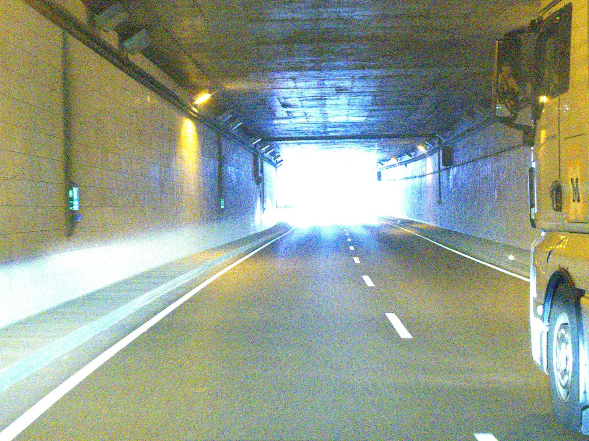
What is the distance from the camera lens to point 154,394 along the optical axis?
9904mm

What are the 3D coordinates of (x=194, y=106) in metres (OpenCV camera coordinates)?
(-2.49, -2.84, 31.55)

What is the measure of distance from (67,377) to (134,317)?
5593mm

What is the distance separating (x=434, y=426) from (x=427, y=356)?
3784 millimetres

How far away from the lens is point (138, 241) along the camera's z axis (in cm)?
2247

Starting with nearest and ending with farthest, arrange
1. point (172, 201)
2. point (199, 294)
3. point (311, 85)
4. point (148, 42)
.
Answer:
1. point (199, 294)
2. point (148, 42)
3. point (172, 201)
4. point (311, 85)

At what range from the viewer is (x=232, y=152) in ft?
140

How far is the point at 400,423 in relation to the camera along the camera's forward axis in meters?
8.73

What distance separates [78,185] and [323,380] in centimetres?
749

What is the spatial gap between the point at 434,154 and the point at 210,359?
2338 inches

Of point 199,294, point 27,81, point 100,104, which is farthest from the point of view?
point 199,294

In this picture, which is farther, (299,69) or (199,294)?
(299,69)

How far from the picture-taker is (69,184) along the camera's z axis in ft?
53.8

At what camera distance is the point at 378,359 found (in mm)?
12085

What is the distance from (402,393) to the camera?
1012 cm

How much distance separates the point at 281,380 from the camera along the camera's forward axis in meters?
10.7

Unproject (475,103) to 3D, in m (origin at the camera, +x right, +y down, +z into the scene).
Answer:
(5.95, -3.83, 41.66)

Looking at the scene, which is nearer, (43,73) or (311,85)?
(43,73)

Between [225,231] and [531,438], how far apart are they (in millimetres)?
31975

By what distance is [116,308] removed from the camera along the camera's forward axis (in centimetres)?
1622

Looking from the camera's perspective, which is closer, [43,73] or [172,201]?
[43,73]

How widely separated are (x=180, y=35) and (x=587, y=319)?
1607cm

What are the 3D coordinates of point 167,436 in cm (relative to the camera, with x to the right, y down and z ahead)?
(-82, 139, 813)
